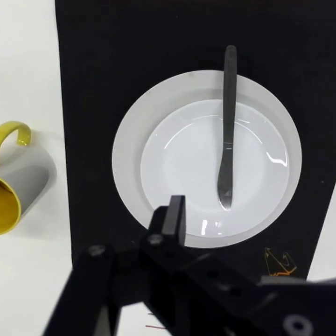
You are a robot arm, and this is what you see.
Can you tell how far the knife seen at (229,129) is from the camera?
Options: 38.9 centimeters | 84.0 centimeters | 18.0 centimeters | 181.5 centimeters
38.9 centimeters
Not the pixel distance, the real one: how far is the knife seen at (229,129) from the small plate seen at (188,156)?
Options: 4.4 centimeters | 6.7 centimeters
6.7 centimeters
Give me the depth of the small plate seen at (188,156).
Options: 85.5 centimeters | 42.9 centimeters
42.9 centimeters
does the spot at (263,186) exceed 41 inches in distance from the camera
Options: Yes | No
No
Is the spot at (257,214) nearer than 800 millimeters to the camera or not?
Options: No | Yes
Yes
